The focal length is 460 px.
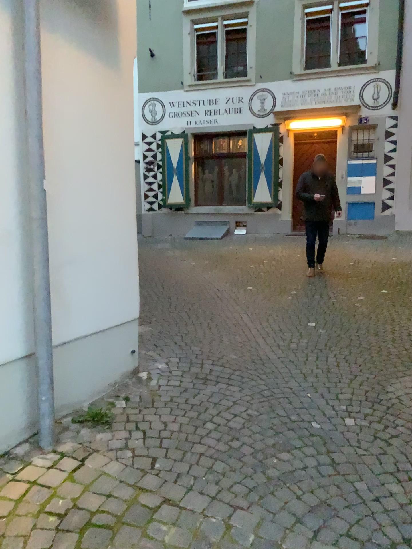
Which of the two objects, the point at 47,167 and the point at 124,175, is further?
the point at 124,175

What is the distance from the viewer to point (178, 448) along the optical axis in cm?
223

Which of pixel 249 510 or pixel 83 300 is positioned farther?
pixel 83 300

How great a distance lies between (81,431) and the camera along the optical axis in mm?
2305

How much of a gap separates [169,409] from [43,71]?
190 centimetres

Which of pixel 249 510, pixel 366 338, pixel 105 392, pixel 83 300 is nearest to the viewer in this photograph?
pixel 249 510

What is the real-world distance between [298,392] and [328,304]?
2.13 m

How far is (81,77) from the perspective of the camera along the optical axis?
8.05ft

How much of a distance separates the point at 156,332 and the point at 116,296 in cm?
119

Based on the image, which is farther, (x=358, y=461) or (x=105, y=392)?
(x=105, y=392)

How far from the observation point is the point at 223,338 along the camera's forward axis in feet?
12.9

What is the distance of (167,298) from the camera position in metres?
5.00

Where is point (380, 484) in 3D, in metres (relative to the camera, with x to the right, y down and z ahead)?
(0.79, 0.98, 2.06)

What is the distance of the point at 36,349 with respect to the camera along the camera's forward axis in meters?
2.12

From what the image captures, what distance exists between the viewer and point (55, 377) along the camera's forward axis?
2.43 metres

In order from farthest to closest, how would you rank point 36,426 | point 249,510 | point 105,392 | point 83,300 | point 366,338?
point 366,338 → point 105,392 → point 83,300 → point 36,426 → point 249,510

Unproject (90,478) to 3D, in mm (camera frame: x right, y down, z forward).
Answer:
(-495, 903, 1958)

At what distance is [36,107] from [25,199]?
0.42 meters

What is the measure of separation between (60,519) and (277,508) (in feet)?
2.82

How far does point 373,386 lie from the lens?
304cm

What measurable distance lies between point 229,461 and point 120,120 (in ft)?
6.60

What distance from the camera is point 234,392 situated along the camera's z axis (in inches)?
115

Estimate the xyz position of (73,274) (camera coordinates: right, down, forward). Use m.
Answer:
(-0.72, 0.03, 2.49)
